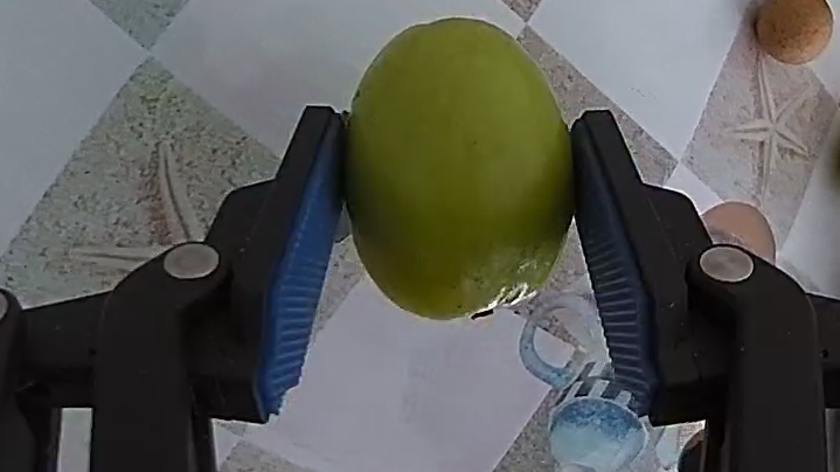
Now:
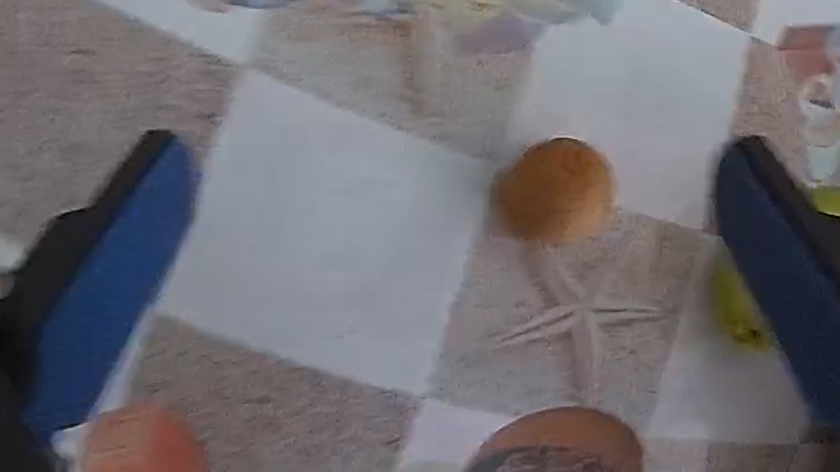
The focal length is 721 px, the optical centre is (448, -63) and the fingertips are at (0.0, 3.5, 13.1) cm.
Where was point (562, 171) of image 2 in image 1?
[806, 9]
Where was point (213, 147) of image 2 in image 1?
out of view
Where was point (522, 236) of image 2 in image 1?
[760, 55]
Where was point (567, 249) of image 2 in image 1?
[775, 78]
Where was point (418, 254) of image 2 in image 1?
[701, 41]
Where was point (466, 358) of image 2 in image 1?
[710, 137]
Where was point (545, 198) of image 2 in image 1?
[790, 25]
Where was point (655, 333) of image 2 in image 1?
[803, 169]
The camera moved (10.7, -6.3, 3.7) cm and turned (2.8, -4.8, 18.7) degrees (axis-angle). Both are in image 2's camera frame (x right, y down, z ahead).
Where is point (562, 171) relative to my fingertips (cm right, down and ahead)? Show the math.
Match in image 1: (806, 9)
Lens distortion: too large to triangulate
Depth by eye ≈ 15.4 cm
Right of the camera ≈ 2.6 cm
Down from the camera ≈ 5.2 cm
From the fingertips = (right, down, depth) - fingertips = (2.6, 5.2, 15.4) - (0.0, 3.5, 13.1) = (2.6, 1.7, 2.3) cm
If I closed now, would that point be between the fingertips? no
